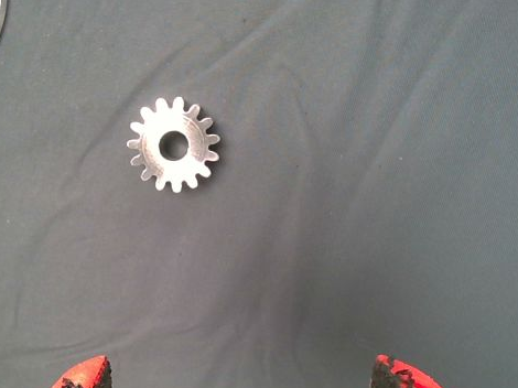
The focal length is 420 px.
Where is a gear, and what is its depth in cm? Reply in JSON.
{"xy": [166, 121], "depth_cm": 23.8}
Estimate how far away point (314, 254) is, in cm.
27.0
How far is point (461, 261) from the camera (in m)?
0.268
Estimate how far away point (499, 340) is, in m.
0.282
